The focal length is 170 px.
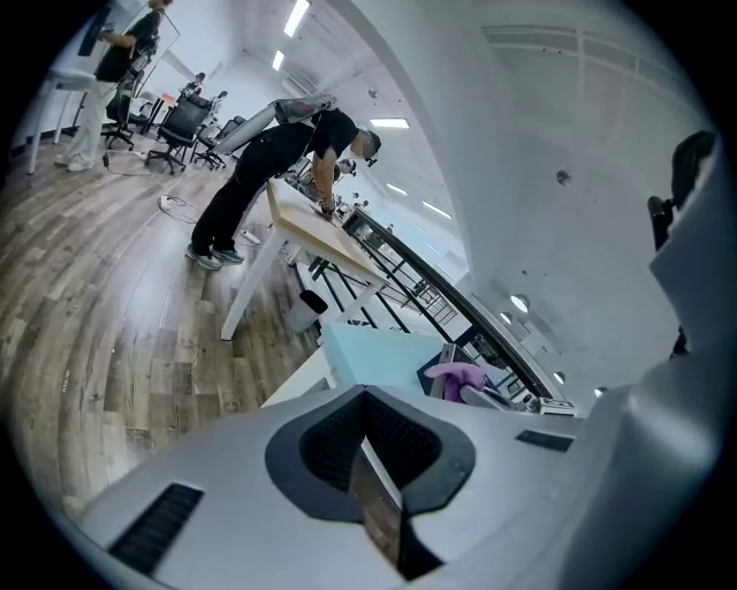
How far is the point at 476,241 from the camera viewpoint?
3223 millimetres

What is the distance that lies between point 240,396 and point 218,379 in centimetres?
13.3

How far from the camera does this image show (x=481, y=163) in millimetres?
1721

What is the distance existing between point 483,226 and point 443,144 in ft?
6.461

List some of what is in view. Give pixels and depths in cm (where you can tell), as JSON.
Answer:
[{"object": "cloth", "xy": [457, 377]}, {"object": "wooden table", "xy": [310, 229], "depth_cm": 67.9}]

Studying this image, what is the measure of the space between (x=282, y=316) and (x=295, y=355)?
35.2cm

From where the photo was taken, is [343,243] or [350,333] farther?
[343,243]

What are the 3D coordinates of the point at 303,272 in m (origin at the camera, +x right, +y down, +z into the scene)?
(-0.714, -0.245, 1.863)

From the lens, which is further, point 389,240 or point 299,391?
point 389,240

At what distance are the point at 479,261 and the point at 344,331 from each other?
4.789m

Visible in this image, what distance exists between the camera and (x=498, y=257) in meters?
3.770

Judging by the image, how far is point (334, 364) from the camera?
0.849 ft

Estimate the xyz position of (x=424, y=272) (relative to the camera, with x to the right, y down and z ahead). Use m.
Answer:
(0.385, -0.150, 1.150)

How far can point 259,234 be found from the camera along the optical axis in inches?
74.71

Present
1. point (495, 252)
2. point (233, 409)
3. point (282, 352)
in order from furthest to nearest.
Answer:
point (495, 252) → point (282, 352) → point (233, 409)

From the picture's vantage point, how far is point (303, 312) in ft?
3.913

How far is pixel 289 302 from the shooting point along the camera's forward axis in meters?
1.472

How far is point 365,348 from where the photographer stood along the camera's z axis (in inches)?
11.77
